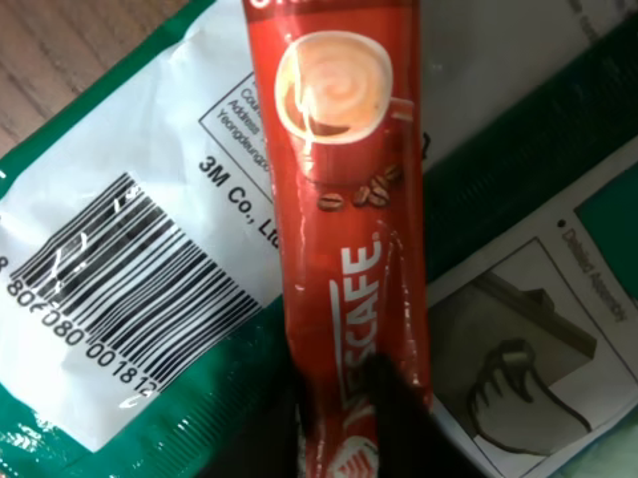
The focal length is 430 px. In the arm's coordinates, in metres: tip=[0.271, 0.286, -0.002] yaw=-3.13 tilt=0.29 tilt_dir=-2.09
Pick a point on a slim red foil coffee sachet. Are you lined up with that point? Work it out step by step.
Slim red foil coffee sachet: at (334, 47)
Spot straight below the gripper: (322, 395)
Offset right in the image ≈ -0.002 m
Offset up in the image ≈ 0.068 m
Image right, in the arm's axes = (cos(yaw), sin(yaw)) = (cos(-3.13), sin(-3.13)) = (-1.000, -0.012)
Image up, in the arm's axes = (-sin(yaw), cos(yaw)) = (0.012, -1.000)
Move = offset right × image right + offset up × image up = -0.002 × (-1.000, -0.012) + 0.068 × (0.012, -1.000) = (0.003, -0.068) m
New position = tip + move = (0.271, 0.286) + (0.003, -0.068) = (0.274, 0.218) m
Length of the move = √(0.003² + (-0.068)²) = 0.068 m
Lined up (within 0.02 m)? 0.068 ≥ 0.02, so no
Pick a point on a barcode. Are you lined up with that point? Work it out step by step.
Barcode: at (121, 272)
Spot straight below the gripper: (322, 395)
Offset right in the image ≈ -0.039 m
Offset up in the image ≈ 0.030 m
Image right, in the arm's axes = (cos(yaw), sin(yaw)) = (cos(-3.13), sin(-3.13)) = (-1.000, -0.012)
Image up, in the arm's axes = (-sin(yaw), cos(yaw)) = (0.012, -1.000)
Move = offset right × image right + offset up × image up = -0.039 × (-1.000, -0.012) + 0.030 × (0.012, -1.000) = (0.039, -0.030) m
New position = tip + move = (0.271, 0.286) + (0.039, -0.030) = (0.310, 0.256) m
Length of the move = √(0.039² + (-0.030)²) = 0.049 m
Lined up (within 0.02 m)? 0.049 ≥ 0.02, so no
